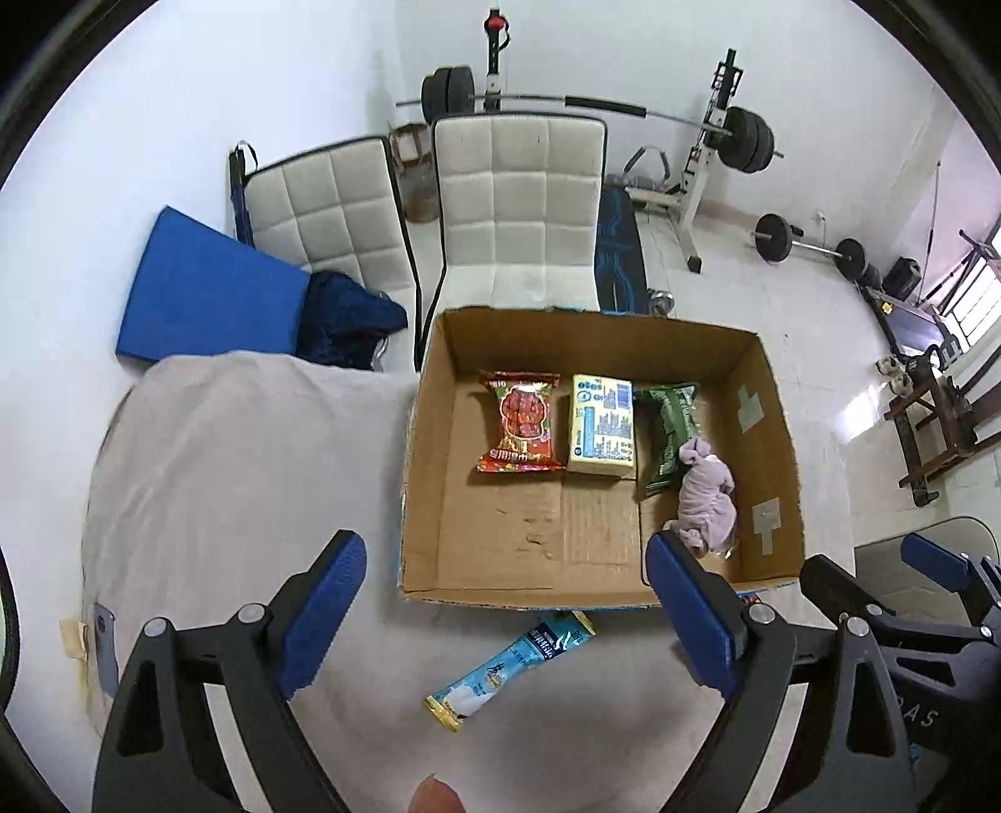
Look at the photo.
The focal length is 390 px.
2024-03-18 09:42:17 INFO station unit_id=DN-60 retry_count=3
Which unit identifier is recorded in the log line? The recorded unit identifier is DN-60.
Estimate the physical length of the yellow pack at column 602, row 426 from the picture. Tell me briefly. Roughly 9.7 cm.
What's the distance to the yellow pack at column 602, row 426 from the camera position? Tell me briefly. 35.7 cm from the camera.
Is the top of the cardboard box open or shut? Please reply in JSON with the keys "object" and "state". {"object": "cardboard box", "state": "open"}
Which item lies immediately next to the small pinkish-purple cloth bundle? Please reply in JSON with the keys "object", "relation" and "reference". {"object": "green packet", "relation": "next to", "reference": "pinkish-purple cloth bundle"}
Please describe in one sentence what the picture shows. The picture shows a gripper above a cloth-covered surface holding a cardboard box of small packaged items, with pale padded chairs and weightlifting equipment in the background.
